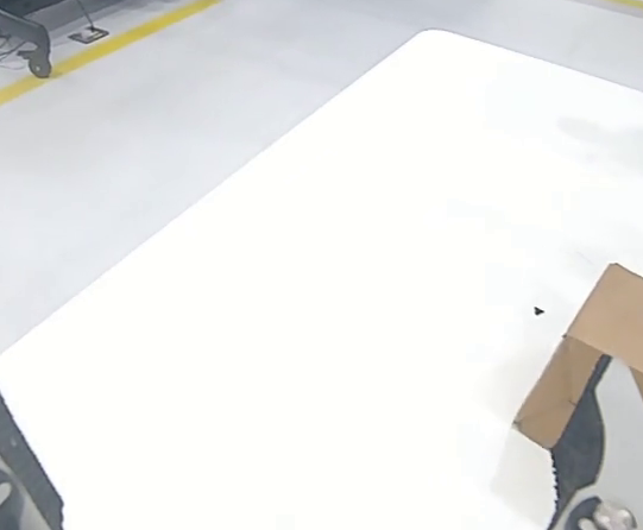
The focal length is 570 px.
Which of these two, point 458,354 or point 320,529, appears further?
point 458,354

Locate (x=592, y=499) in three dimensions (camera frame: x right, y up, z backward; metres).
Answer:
(0.043, -0.037, -0.086)

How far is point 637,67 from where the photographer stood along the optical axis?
7.338ft

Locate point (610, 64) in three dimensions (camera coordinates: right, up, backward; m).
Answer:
(1.085, 0.749, -2.244)

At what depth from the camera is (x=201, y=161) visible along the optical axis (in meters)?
1.635

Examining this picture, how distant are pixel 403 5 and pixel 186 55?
1.026 metres

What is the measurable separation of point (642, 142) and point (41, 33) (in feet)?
6.305

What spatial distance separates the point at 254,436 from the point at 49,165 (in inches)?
59.51

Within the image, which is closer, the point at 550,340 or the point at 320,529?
the point at 320,529

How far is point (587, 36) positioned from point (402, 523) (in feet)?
8.576

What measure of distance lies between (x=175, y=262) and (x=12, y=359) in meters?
0.133

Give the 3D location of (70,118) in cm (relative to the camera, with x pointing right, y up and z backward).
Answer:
(-78.1, 45.6, -179.2)

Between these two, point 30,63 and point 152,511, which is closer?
point 152,511

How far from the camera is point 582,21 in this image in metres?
2.555

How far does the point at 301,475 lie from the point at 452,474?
0.286ft

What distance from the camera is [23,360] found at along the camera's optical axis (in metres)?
0.348

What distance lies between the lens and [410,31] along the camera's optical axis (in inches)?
93.44

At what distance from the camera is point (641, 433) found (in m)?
0.102

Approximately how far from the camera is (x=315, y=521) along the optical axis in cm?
29.0

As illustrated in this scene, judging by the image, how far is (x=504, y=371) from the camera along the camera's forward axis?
0.379 metres

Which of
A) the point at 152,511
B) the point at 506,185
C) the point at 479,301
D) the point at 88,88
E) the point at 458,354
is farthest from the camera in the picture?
the point at 88,88

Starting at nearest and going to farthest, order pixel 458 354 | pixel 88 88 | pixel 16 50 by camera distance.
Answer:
pixel 458 354, pixel 88 88, pixel 16 50

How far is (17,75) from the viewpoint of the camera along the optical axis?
6.601ft
